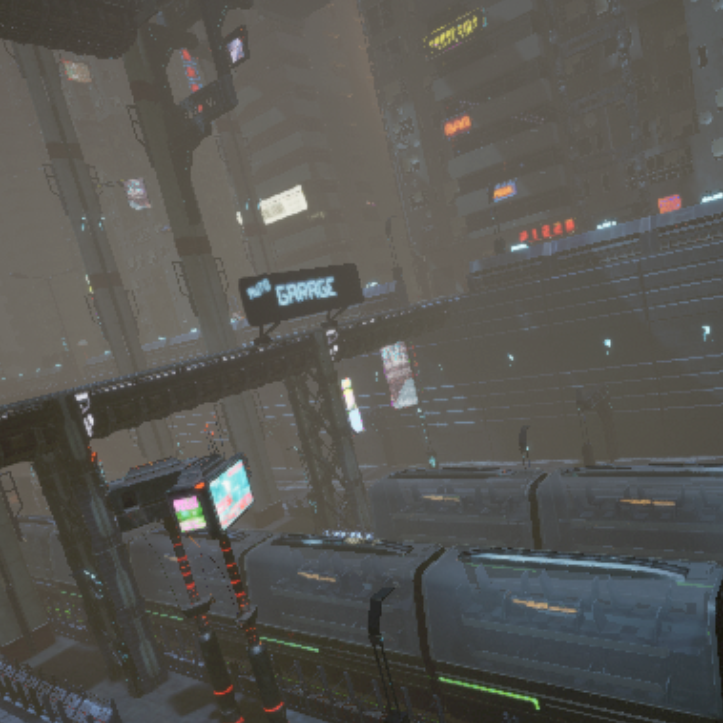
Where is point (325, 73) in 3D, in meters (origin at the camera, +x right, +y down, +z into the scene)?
(-3.40, -29.37, 66.85)

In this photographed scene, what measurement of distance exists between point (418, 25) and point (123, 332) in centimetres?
3492

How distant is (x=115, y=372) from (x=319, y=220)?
2927 cm

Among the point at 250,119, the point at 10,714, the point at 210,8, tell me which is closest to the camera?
the point at 10,714

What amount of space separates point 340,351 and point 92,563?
627 inches

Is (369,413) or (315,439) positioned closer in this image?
(315,439)

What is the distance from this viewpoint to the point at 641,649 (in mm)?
13460

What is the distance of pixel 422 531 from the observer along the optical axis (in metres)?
27.8

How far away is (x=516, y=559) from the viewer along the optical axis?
16.2 meters

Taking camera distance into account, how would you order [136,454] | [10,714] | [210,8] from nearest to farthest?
[10,714] → [210,8] → [136,454]

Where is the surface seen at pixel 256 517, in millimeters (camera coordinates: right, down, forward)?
(-6888, 10592, 40642)

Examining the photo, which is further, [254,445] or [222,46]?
[254,445]

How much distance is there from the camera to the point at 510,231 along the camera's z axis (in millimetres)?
52065

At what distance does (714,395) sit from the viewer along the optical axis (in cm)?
3287

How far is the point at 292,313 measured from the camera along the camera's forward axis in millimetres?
28210

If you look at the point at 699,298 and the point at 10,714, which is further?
the point at 699,298

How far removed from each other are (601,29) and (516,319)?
21293 millimetres

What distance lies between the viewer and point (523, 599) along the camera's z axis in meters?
15.2

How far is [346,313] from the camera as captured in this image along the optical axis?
4928 centimetres

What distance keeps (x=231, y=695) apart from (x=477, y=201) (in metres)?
41.4

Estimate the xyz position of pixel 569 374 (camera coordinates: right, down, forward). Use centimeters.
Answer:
(1335, 95, 3806)

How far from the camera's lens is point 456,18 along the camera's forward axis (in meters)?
48.8

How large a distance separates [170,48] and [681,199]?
34.4 metres
